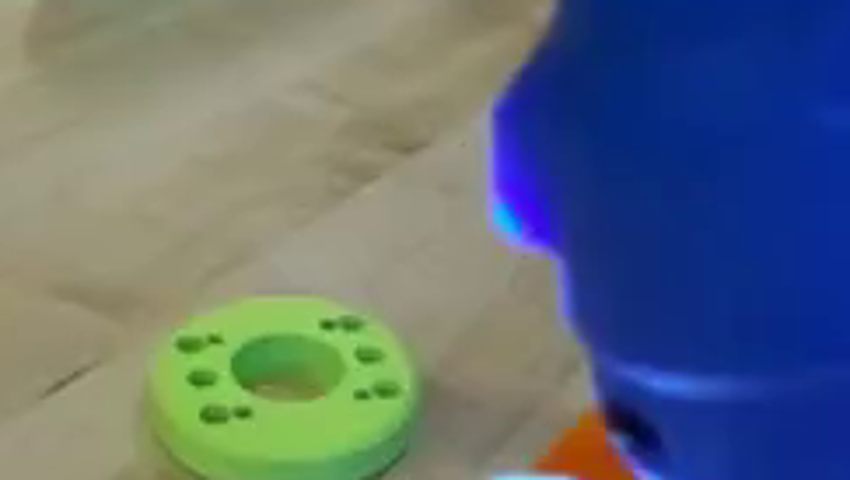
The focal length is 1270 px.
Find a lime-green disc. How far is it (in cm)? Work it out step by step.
Position in the image: (285, 394)
Endpoints: (148, 397), (418, 397)
Size in the image = 418 - 148 = 270 px
True size ≈ 8.8 cm
Depth = focal length × true size / size in the image = 1270 × 8.8 / 270 = 41.4 cm
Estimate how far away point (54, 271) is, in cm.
49.6
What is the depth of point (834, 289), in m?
0.113
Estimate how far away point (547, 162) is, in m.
0.125
